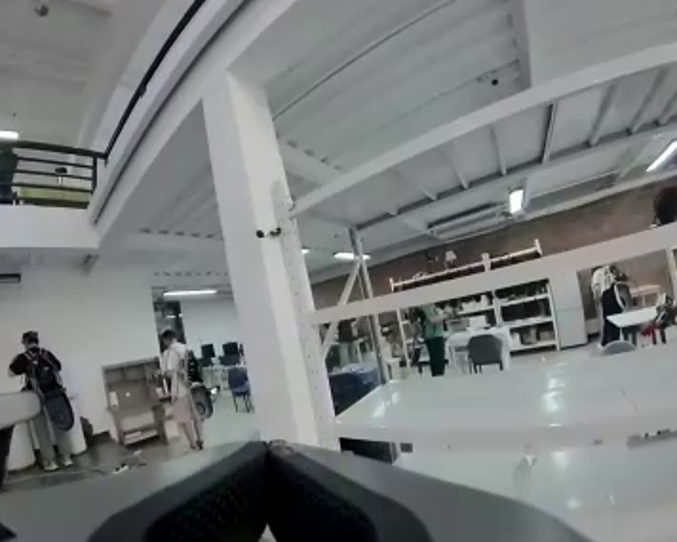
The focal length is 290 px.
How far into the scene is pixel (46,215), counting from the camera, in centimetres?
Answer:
Approximately 202.2 centimetres.
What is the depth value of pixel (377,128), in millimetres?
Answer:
Close to 2432 millimetres.
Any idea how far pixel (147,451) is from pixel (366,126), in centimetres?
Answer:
Roughly 449.4 centimetres in a straight line.
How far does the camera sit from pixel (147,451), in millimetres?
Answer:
I'd estimate 2776 millimetres.
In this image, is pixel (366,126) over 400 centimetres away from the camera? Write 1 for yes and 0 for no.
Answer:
0
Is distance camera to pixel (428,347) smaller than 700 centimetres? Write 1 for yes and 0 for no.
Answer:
1
